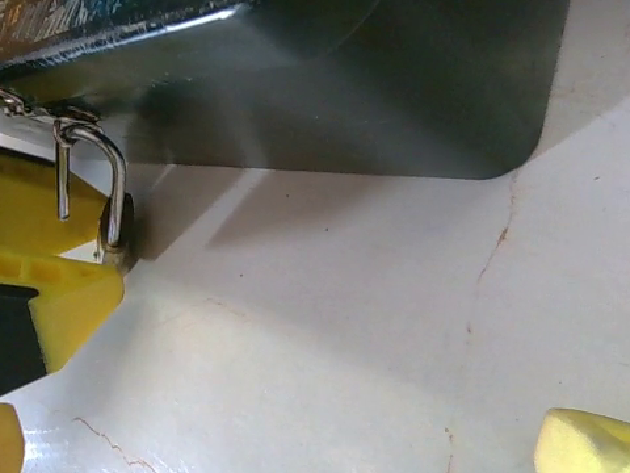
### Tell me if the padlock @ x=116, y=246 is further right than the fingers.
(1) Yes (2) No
2

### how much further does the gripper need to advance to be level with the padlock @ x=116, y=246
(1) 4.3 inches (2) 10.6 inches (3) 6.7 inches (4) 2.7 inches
1

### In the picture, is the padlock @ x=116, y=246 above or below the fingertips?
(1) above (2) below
1

